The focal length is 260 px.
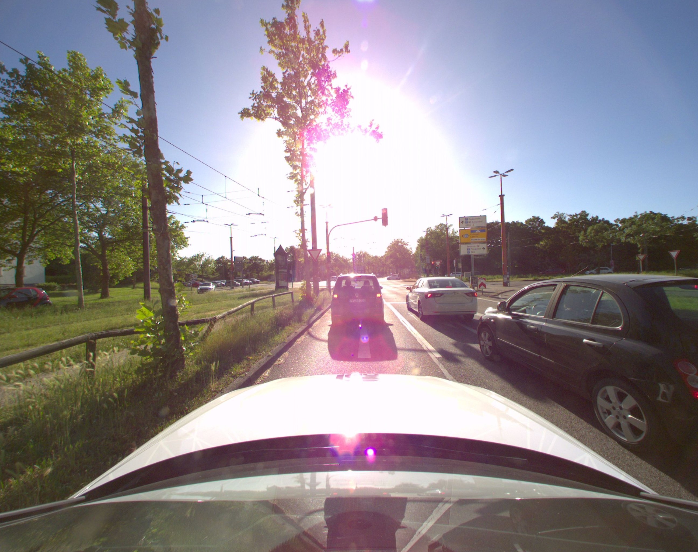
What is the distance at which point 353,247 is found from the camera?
3138 inches

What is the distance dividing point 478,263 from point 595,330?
248 ft

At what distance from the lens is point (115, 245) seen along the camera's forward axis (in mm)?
31380

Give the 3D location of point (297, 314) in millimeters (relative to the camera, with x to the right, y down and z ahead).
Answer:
(-1942, 1357, 8985)

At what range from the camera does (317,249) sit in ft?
48.3

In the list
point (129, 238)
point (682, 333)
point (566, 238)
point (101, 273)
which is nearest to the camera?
point (682, 333)

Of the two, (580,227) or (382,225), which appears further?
(580,227)

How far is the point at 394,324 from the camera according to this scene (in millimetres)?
8118

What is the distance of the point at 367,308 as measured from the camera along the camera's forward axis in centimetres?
804

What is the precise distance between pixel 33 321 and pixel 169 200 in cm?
1064

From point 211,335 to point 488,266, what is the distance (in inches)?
2834

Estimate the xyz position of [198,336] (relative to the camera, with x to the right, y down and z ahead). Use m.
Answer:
(-2.34, 0.91, 3.91)

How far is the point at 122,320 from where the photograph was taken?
9.01 m

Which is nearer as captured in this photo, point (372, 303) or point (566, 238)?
point (372, 303)

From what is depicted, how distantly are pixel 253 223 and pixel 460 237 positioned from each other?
17895 mm

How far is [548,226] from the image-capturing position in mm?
65681

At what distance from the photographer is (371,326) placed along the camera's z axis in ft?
25.7

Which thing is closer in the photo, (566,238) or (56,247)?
(56,247)

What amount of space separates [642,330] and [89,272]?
165 feet

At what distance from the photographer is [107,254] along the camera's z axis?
102 feet

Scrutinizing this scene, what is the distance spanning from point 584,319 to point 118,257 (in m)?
42.9

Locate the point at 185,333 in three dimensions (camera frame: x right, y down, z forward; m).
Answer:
(-2.49, 0.86, 3.87)

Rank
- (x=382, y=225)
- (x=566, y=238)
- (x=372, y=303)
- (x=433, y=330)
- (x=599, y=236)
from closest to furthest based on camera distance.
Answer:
(x=433, y=330), (x=372, y=303), (x=382, y=225), (x=599, y=236), (x=566, y=238)
